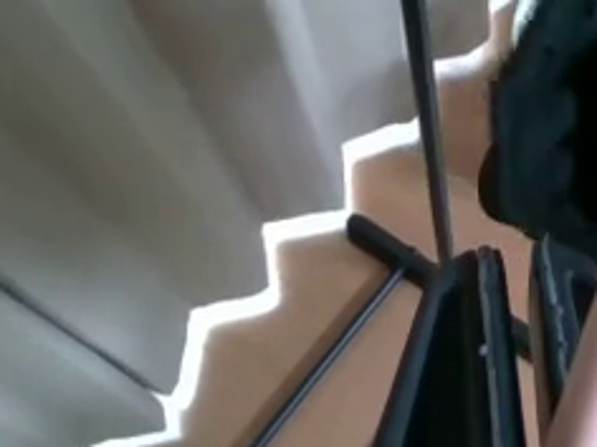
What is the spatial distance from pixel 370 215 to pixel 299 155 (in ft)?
0.76

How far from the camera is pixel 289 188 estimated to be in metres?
1.27

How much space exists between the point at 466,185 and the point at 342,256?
0.791ft

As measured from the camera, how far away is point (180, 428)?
4.407 feet

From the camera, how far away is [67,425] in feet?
3.73

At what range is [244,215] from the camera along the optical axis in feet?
4.07

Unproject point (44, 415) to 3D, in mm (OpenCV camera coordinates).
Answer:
(-312, 243, 1083)

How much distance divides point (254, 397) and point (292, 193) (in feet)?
1.11

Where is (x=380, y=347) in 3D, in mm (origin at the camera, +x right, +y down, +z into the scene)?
(135, 202, 1332)

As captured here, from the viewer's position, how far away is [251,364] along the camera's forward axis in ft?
4.50

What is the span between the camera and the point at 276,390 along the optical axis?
4.402 feet

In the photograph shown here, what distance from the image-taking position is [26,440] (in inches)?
42.41

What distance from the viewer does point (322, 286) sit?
55.23 inches

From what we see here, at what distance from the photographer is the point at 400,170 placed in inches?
56.66

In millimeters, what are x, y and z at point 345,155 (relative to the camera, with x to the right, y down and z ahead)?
(77, -104, 1315)
